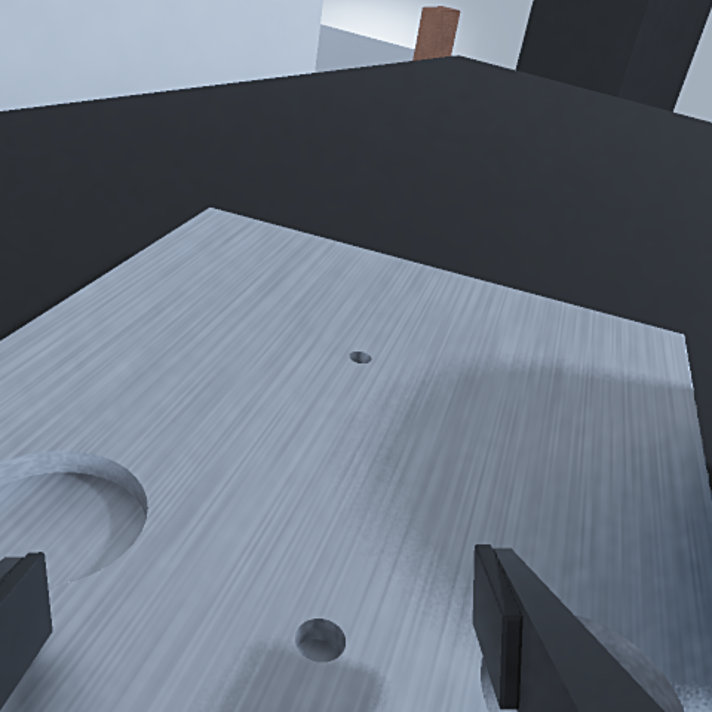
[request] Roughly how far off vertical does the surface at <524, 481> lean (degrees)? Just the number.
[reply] 90
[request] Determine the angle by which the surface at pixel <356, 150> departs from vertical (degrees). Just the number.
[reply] 90
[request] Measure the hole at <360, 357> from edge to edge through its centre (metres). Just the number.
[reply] 0.006
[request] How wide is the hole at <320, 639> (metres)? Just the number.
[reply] 0.008
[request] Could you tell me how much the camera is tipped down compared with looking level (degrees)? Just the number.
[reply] 31
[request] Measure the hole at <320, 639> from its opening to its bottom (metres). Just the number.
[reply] 0.005
